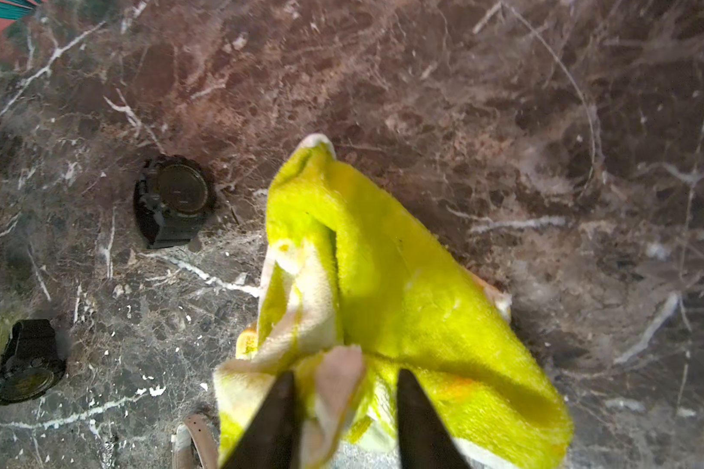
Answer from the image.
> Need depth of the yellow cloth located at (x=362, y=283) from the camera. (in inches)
approximately 5.7 inches
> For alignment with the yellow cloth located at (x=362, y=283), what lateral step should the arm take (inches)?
right: 0.3 inches
